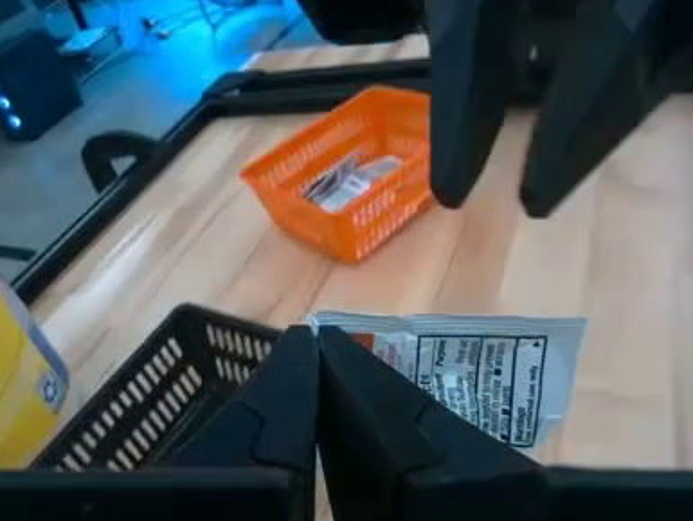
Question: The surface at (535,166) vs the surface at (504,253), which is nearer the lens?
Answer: the surface at (535,166)

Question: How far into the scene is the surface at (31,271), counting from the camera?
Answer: around 48cm

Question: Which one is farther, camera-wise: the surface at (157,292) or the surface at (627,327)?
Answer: the surface at (157,292)

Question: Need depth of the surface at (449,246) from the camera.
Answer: around 42cm

